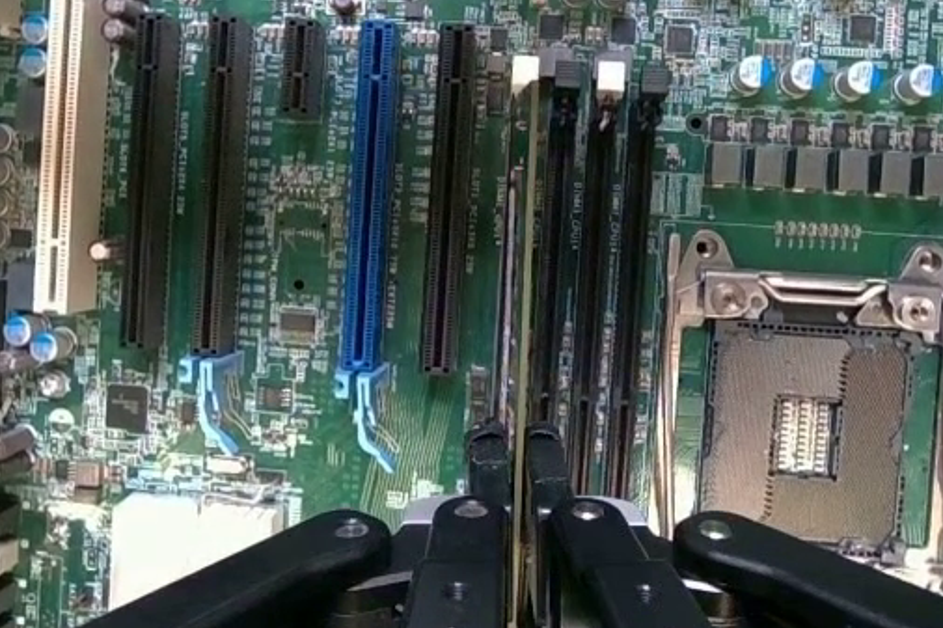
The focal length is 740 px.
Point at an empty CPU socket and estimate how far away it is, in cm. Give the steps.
Location: (811, 414)
Edge pixels: (662, 384), (941, 402)
Span in pixels = sqrt((941 - 662)**2 + (402 - 384)**2) = 280 px
Actual span ~ 7.1 cm
Depth = focal length * actual span / span in pixels = 740 * 7.1 / 280 = 18.8 cm
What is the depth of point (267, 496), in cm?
20.1
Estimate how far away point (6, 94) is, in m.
0.204
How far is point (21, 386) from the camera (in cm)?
20.6
